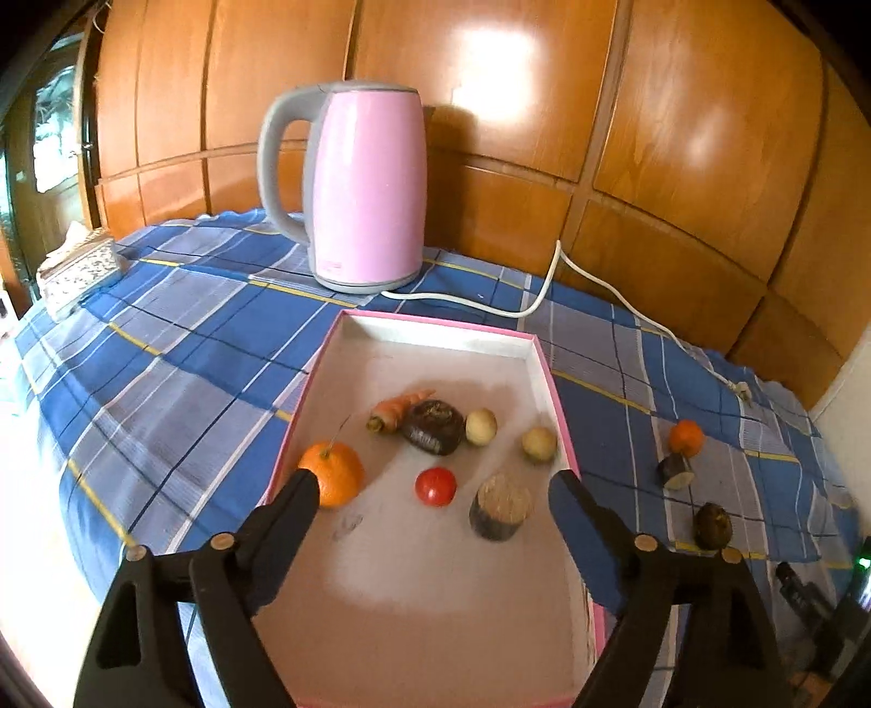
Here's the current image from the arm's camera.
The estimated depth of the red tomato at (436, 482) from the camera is 18.7 cm.
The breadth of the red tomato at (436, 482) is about 2.4 cm.
